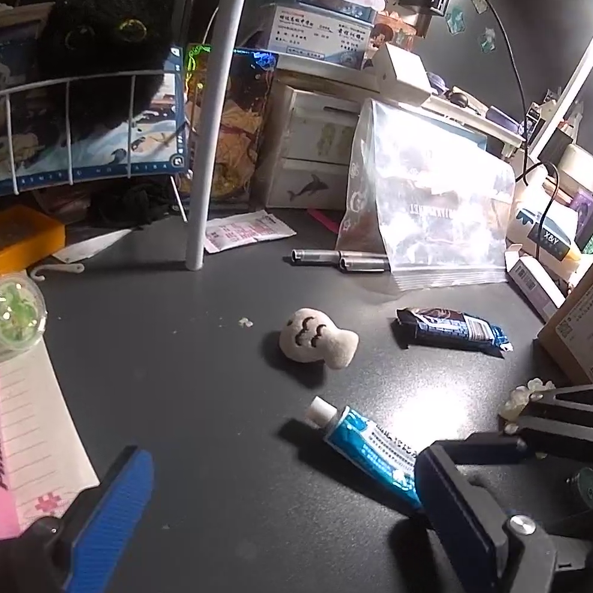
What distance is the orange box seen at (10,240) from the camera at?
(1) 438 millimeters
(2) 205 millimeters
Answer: (2) 205 millimeters
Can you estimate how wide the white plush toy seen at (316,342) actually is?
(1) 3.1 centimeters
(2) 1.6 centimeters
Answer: (1) 3.1 centimeters
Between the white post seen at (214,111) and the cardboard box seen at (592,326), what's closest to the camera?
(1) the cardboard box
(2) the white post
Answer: (2) the white post
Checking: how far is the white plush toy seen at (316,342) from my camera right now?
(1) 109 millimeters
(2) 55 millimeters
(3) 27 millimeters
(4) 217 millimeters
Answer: (4) 217 millimeters
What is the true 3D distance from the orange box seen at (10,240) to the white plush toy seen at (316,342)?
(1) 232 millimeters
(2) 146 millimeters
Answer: (1) 232 millimeters
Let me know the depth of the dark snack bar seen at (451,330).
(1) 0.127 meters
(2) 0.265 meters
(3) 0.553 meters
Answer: (2) 0.265 meters
